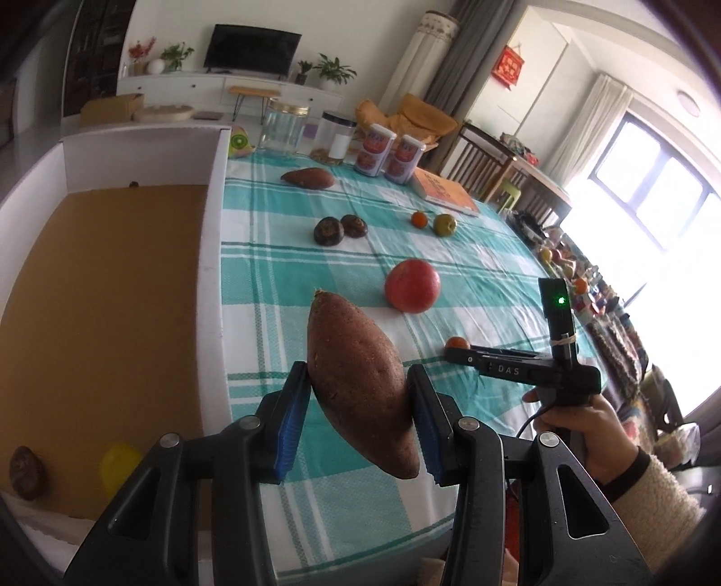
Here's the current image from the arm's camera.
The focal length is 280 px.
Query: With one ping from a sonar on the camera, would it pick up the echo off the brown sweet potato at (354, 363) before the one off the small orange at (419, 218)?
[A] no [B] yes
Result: [B]
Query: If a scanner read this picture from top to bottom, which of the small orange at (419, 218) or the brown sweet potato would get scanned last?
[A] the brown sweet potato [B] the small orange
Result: [A]
